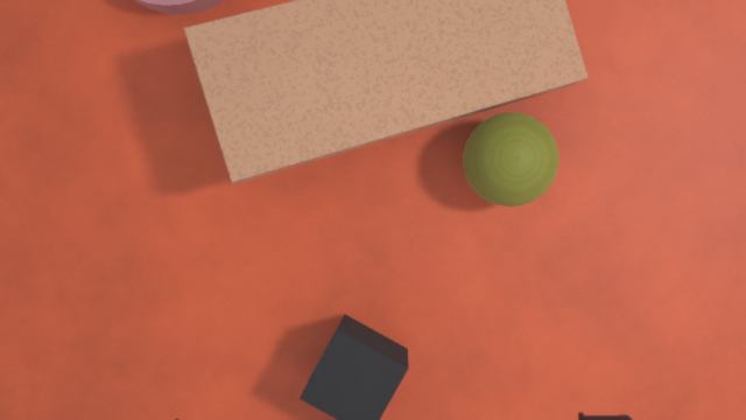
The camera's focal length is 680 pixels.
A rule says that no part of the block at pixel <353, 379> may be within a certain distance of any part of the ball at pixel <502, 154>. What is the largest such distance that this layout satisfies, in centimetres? 10.9
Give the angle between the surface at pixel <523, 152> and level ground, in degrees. 10
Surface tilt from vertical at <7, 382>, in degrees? 90
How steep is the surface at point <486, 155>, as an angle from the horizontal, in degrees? 38
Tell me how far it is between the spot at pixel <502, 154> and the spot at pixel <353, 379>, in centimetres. 15.7
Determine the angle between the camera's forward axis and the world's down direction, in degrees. 4
